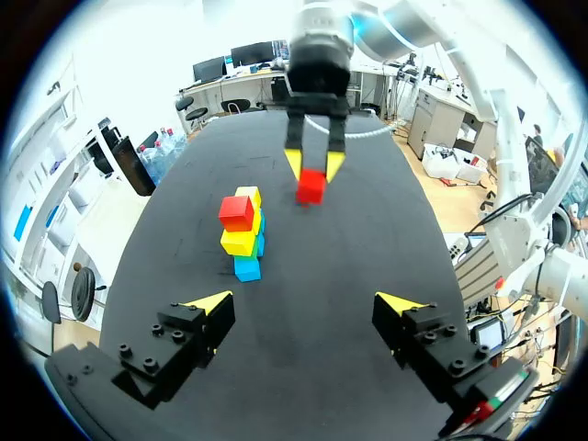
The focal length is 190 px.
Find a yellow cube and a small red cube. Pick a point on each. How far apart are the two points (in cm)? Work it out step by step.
Yellow cube: at (237, 243), depth: about 20.6 cm
Small red cube: at (313, 179), depth: about 22.1 cm
Offset in the image plane: about 11.2 cm
Depth offset = 22.1 - 20.6 = 1.5 cm
Straight-line distance = sqrt(offset in the image plane^2 + depth offset^2) = sqrt(11.2^2 + 1.5^2) = 11.3 cm
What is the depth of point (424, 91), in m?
1.288
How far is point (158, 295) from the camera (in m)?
0.249
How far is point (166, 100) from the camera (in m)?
1.771
